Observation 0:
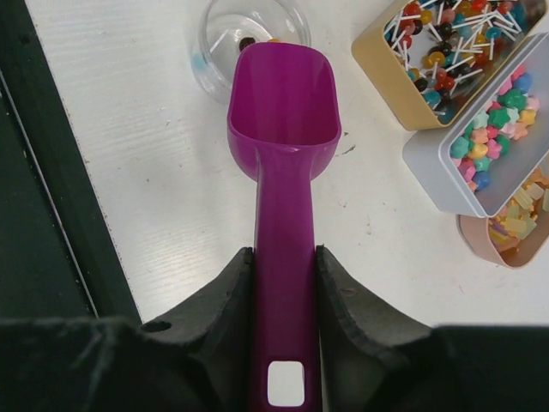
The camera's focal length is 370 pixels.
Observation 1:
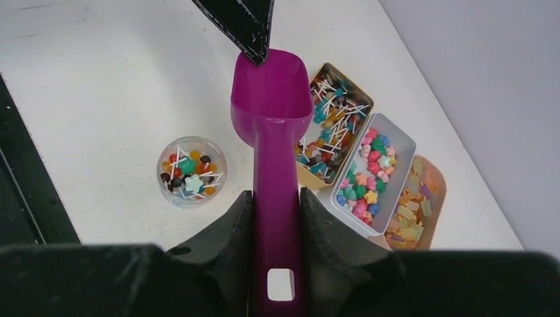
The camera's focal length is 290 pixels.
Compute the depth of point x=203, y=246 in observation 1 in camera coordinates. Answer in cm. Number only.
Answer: 7.7
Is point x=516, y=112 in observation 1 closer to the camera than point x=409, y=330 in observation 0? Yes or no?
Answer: No.
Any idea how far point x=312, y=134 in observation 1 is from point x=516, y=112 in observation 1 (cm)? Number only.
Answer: 39.1
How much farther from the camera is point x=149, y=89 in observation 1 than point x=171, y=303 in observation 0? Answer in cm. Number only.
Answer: 8.2
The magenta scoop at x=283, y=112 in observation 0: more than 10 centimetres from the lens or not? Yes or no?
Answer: Yes.
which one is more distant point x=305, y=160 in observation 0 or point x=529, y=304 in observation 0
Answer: point x=529, y=304 in observation 0
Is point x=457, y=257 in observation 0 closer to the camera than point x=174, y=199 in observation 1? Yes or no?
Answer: No.
